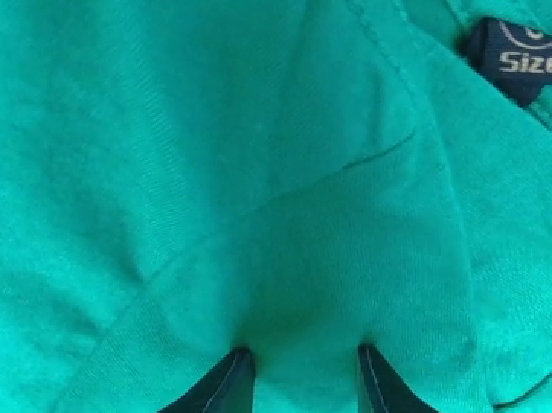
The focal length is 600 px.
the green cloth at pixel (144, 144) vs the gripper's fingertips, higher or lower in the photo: higher
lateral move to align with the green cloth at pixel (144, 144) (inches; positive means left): 1
